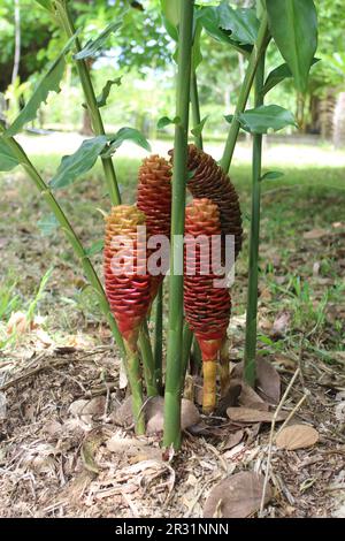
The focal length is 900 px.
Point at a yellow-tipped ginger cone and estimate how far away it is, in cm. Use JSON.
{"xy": [129, 288], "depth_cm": 135.7}
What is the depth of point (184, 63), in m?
1.235
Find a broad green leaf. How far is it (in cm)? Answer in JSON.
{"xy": [41, 91], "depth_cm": 127.2}
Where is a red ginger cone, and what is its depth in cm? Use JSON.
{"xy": [205, 291], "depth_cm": 136.9}
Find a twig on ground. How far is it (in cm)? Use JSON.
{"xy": [271, 439], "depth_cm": 135.4}
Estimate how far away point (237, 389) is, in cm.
151.3
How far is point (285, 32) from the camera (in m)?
1.156
